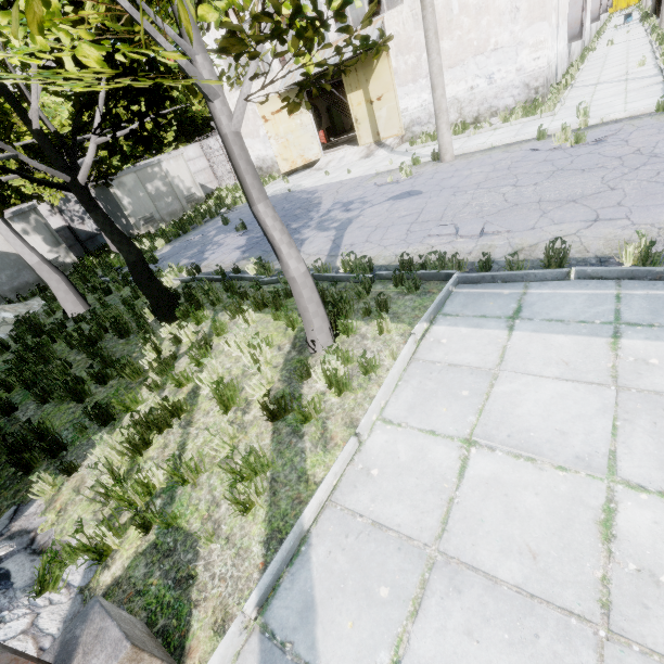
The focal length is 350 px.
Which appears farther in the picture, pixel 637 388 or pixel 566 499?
pixel 637 388

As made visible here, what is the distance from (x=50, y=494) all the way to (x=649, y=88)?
19.0 meters

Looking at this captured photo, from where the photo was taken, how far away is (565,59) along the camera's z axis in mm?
19317

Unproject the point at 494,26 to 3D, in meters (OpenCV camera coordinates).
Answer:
(6.65, -12.51, 14.34)

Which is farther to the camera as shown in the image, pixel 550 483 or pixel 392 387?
pixel 392 387

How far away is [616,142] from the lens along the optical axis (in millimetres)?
8433

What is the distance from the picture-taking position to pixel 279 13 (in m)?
2.80

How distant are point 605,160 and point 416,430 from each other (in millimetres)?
8299

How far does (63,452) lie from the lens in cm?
511

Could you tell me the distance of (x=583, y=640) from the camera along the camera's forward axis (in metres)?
1.95

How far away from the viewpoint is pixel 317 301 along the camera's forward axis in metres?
4.82

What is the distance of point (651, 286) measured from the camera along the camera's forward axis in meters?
4.07

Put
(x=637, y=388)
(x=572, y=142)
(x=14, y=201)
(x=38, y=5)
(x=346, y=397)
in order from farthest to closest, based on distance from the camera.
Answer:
(x=14, y=201) > (x=572, y=142) > (x=346, y=397) > (x=637, y=388) > (x=38, y=5)

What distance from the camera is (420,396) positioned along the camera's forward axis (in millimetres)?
3820

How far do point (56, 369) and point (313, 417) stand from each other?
20.7 feet

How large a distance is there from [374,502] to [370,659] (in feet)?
3.34

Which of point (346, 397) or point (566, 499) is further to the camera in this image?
point (346, 397)

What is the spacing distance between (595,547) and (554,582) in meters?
0.37

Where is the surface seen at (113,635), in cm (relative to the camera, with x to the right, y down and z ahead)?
(-139, 193, 220)

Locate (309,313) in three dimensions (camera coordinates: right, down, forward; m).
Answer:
(-0.31, -0.26, 4.84)

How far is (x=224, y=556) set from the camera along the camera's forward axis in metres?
3.04

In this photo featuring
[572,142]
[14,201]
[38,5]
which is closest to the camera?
[38,5]

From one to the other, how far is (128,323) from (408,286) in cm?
688
